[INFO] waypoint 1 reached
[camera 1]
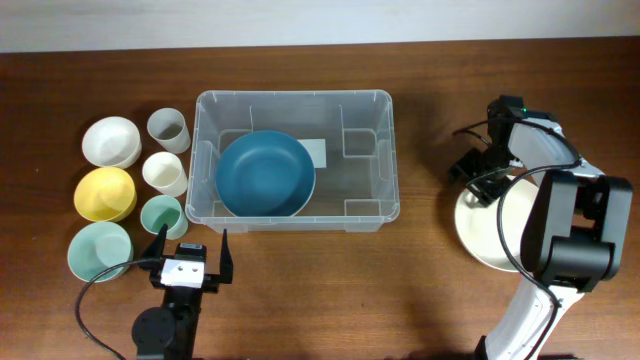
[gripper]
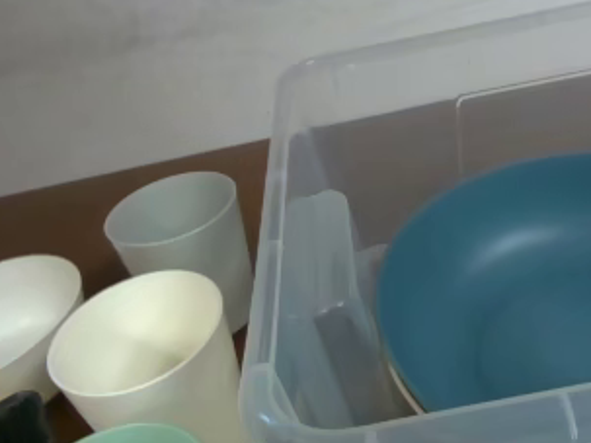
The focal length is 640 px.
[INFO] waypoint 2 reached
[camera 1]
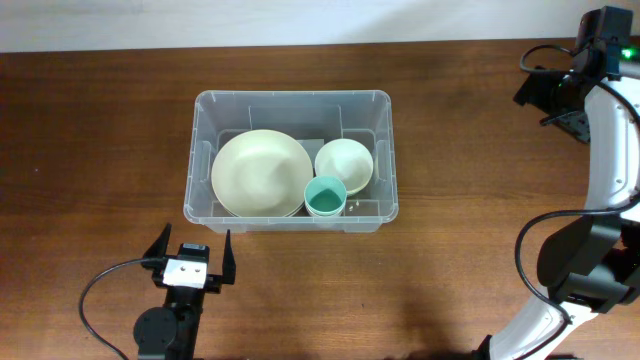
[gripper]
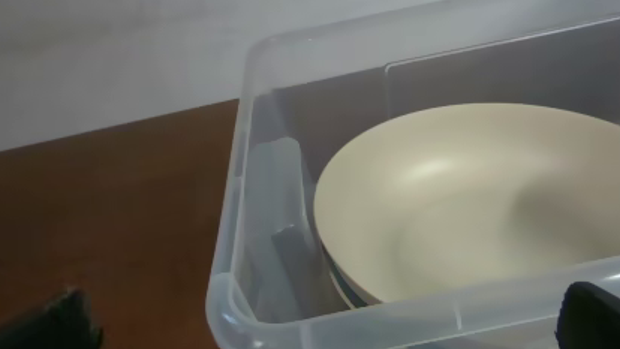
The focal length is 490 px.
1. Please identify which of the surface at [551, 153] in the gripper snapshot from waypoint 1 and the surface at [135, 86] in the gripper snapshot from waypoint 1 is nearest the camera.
surface at [551, 153] in the gripper snapshot from waypoint 1
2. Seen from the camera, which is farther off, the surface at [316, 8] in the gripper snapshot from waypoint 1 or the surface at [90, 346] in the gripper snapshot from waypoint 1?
surface at [316, 8] in the gripper snapshot from waypoint 1
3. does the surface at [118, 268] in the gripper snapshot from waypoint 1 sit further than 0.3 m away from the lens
Yes
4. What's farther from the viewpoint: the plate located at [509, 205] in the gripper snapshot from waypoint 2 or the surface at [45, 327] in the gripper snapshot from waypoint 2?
plate located at [509, 205] in the gripper snapshot from waypoint 2
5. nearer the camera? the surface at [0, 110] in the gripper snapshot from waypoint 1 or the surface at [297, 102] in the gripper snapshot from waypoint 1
surface at [297, 102] in the gripper snapshot from waypoint 1
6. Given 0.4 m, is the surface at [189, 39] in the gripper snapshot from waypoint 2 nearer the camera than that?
No
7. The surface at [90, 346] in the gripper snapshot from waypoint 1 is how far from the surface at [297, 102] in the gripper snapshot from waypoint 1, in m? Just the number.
0.161
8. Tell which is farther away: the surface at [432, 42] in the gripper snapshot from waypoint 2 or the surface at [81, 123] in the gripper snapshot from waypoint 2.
surface at [81, 123] in the gripper snapshot from waypoint 2
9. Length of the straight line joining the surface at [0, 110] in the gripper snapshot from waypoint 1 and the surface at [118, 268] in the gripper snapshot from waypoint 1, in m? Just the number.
0.243
